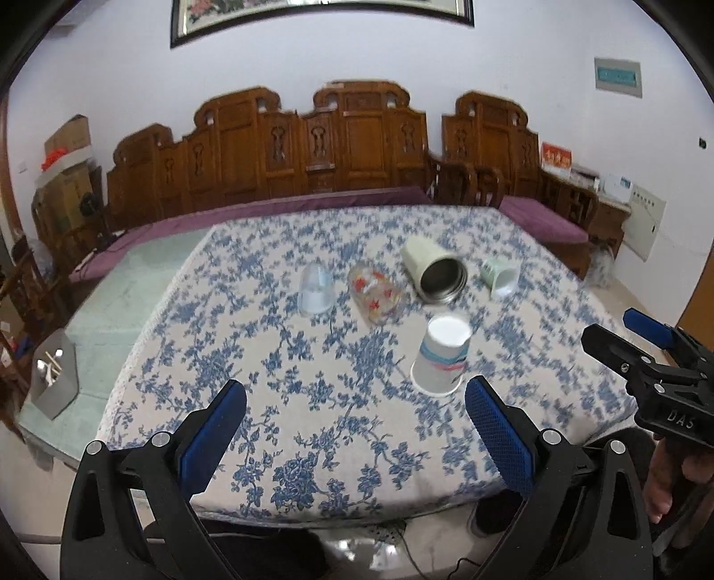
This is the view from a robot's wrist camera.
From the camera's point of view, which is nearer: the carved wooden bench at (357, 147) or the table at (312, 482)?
the table
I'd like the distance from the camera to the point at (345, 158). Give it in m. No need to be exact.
about 1.33 m
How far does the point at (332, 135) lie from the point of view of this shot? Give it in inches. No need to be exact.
about 50 in
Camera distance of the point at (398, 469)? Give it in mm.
about 251 mm
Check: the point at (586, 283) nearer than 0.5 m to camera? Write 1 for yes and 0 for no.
0
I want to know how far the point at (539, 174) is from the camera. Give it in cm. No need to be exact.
about 135 cm
